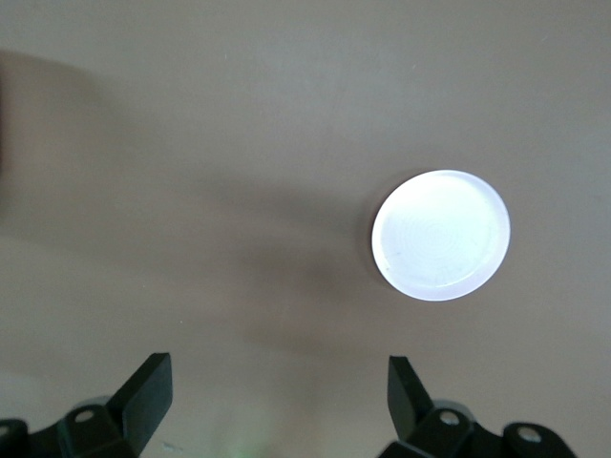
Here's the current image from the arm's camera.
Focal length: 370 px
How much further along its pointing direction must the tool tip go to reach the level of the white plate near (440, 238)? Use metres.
0.357 metres

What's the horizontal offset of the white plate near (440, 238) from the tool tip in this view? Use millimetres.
Right: 201 millimetres

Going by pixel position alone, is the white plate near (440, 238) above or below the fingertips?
Above

